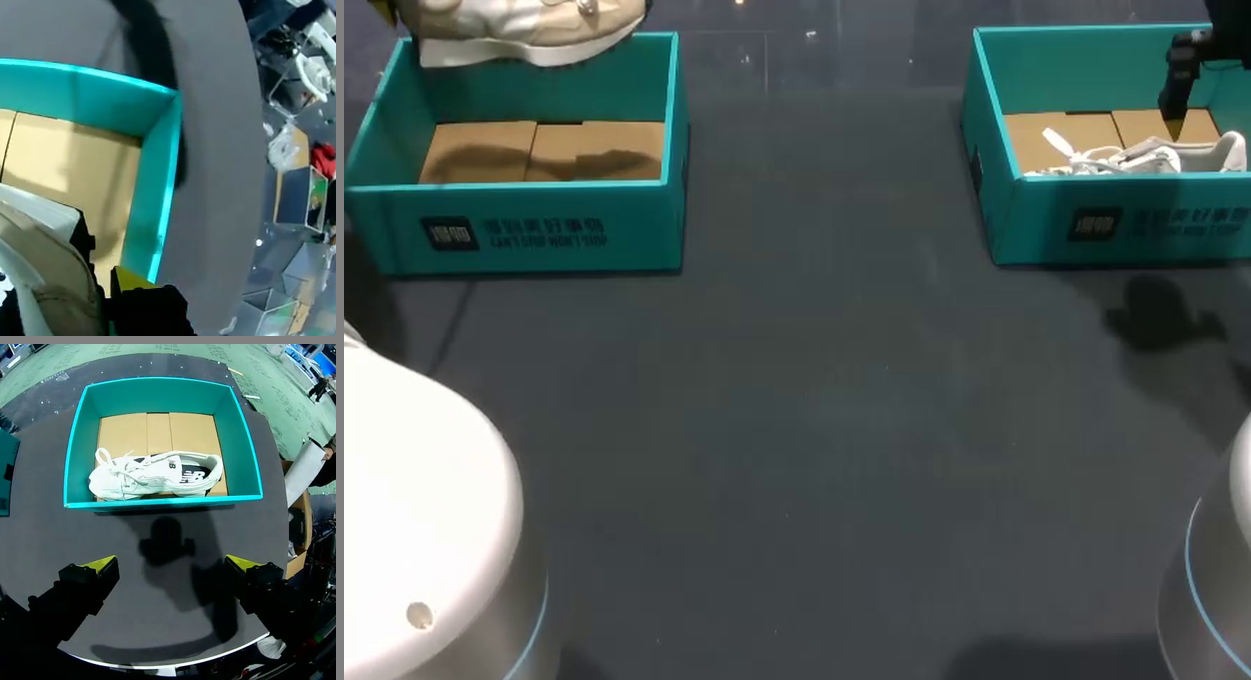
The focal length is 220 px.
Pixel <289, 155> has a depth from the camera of 159.0 centimeters.
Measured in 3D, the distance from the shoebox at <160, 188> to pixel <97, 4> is 44.3 centimeters.
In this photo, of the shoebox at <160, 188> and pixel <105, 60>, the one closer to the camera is the shoebox at <160, 188>.
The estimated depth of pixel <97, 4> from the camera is 38.8 centimeters.
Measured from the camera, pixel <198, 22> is 48.5 centimeters away.
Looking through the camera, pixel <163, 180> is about 23.7 centimeters away.
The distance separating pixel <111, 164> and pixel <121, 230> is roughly 10.5 centimeters.
